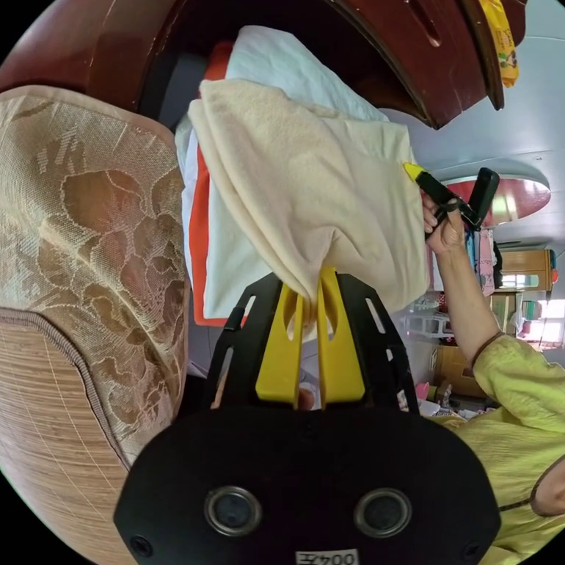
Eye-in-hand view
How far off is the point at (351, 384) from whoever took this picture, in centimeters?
6.4 cm
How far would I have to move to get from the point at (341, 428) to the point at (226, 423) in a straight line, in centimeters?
3.2 cm
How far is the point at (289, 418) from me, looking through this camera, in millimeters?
51 mm
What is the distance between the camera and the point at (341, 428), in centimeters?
4.7 cm
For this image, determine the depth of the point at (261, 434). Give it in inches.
1.9 in
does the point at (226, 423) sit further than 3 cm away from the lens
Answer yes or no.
yes
